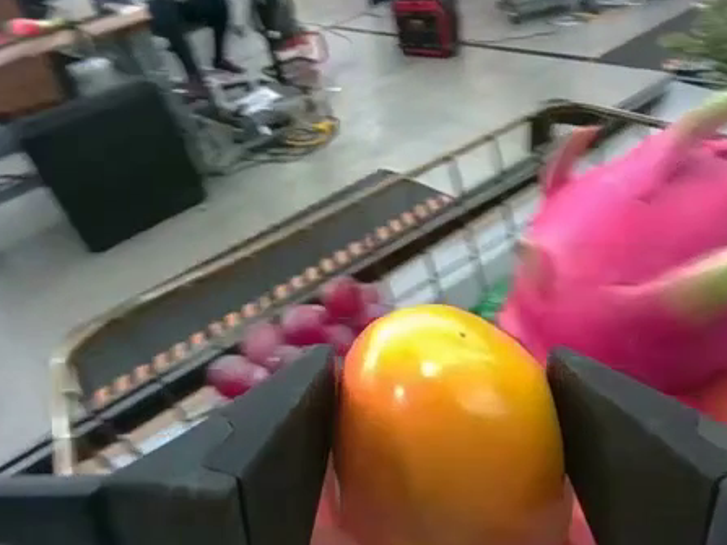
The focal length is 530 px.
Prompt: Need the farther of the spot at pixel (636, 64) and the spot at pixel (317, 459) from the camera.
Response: the spot at pixel (636, 64)

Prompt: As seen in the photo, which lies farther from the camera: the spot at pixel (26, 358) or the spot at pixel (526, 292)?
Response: the spot at pixel (26, 358)

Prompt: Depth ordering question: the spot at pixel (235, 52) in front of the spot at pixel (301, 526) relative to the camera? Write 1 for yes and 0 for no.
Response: 0

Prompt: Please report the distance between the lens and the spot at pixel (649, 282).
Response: 15.9 centimetres

